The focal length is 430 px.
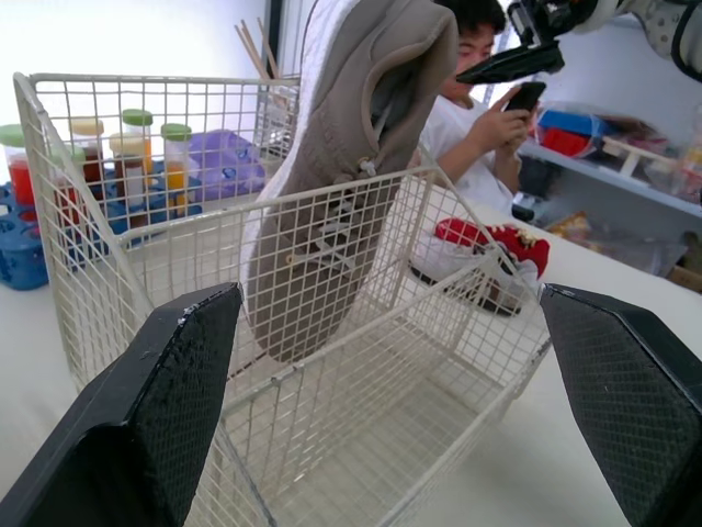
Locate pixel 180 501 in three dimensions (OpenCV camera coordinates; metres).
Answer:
(-0.028, 0.038, 0.068)

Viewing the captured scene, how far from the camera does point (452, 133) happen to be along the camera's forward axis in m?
1.045

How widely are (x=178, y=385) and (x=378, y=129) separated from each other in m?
0.230

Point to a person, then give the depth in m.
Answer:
(452, 130), 1.045 m

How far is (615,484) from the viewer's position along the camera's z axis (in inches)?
2.91

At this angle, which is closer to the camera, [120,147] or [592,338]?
[592,338]

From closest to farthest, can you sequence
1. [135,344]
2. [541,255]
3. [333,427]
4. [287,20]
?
[135,344] → [333,427] → [541,255] → [287,20]

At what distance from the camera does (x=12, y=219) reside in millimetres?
412

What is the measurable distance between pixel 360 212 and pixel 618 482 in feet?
0.801

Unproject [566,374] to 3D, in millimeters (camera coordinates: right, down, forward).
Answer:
(45, 24, 92)

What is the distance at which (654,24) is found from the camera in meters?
0.374

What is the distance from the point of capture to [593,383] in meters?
0.080

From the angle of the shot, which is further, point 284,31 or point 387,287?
point 284,31

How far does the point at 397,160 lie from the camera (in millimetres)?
297

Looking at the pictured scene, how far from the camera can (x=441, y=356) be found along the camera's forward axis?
16.66 inches

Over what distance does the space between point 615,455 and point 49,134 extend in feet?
0.730

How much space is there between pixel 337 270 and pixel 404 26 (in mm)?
163

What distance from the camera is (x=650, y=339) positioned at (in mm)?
69
